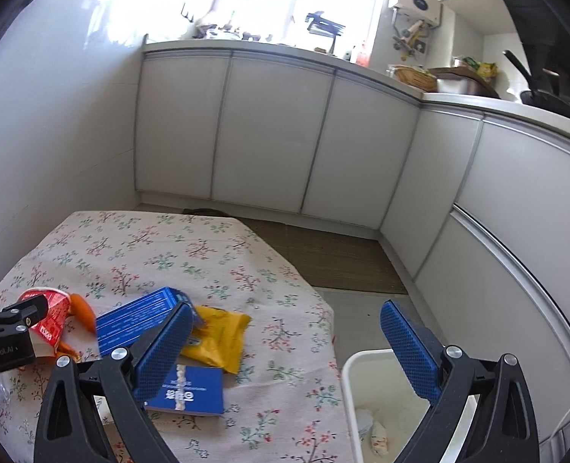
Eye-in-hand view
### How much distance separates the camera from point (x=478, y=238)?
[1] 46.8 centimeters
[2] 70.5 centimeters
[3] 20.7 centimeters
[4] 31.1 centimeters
[1]

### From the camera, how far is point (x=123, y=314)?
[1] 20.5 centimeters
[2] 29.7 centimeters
[1]

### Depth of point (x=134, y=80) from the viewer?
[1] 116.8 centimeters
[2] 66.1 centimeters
[2]

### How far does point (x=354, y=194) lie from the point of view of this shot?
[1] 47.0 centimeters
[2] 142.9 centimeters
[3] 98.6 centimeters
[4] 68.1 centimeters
[3]

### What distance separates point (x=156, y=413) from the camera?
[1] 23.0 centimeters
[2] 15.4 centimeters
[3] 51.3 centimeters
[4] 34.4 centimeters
[2]

